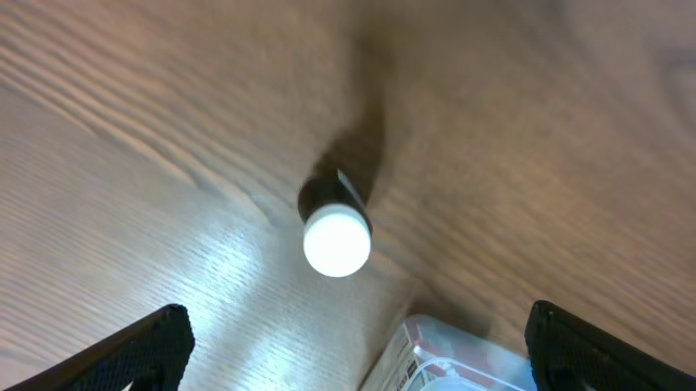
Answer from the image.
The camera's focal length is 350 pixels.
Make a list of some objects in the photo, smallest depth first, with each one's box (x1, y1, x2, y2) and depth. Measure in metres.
- black bottle with white cap: [298, 169, 372, 277]; 0.152 m
- clear plastic container: [361, 315, 536, 391]; 0.239 m

